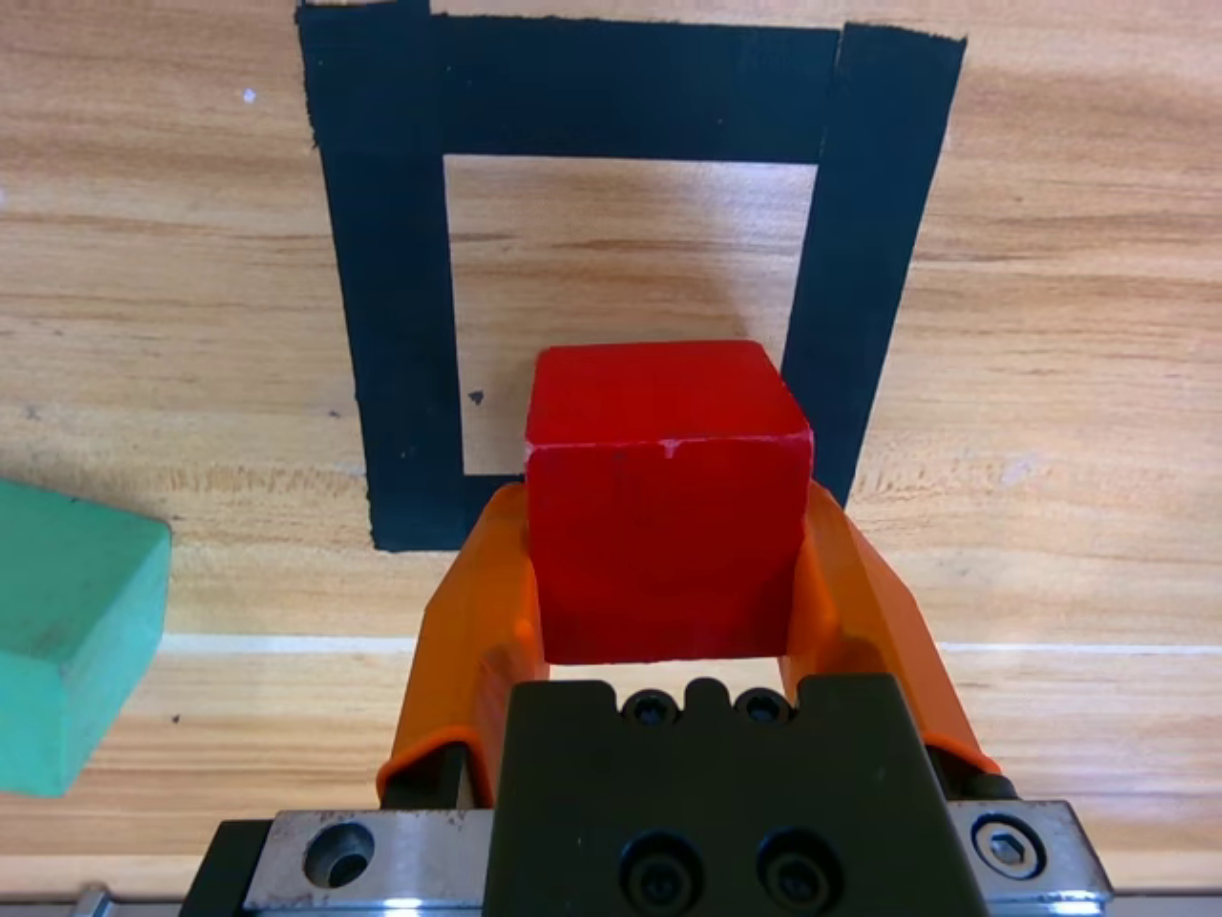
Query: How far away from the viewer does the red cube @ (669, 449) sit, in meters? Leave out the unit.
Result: 0.105
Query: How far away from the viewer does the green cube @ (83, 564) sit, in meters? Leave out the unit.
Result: 0.143
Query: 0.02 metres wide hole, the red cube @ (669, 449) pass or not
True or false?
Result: False.
